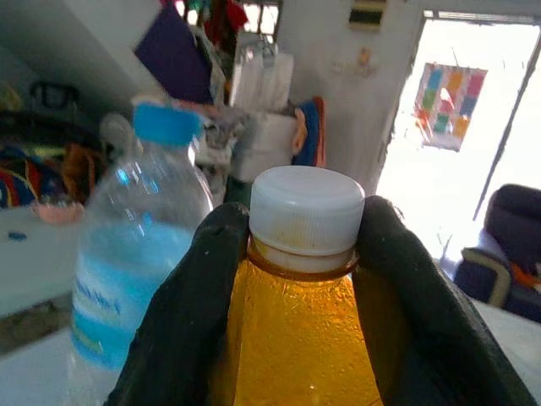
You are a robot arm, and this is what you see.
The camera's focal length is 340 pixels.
### The spot at (439, 276) closer than the orange juice bottle at (300, 331)? Reply YES or NO.
YES

### What is the depth value of the spot at (330, 266)?
around 8.0 centimetres

### Compare the depth of the spot at (129, 311) and the spot at (296, 253); which is closer to the camera?
the spot at (296, 253)

### Need depth of the spot at (188, 254) from the camera.
around 7.1 centimetres

